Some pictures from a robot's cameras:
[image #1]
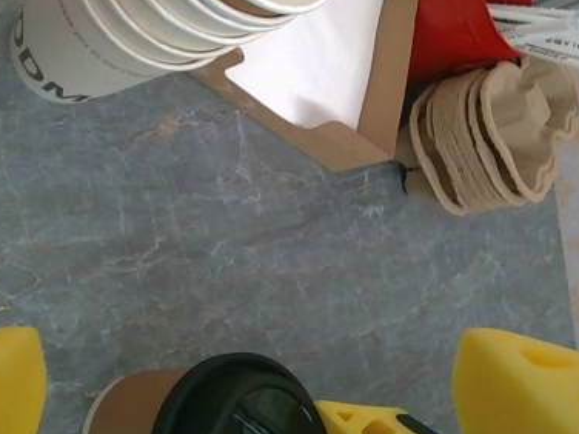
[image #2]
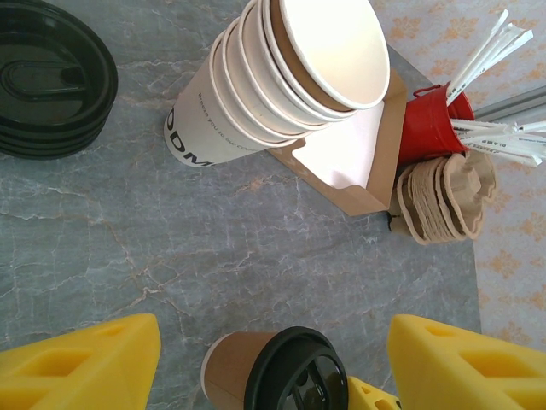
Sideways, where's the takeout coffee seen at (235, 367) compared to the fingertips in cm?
left 2.8 centimeters
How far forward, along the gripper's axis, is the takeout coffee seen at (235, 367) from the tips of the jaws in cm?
10.0 centimeters
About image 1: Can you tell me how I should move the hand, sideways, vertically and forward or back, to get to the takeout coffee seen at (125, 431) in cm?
left 5.4 centimeters; down 16.5 centimeters; forward 11.4 centimeters
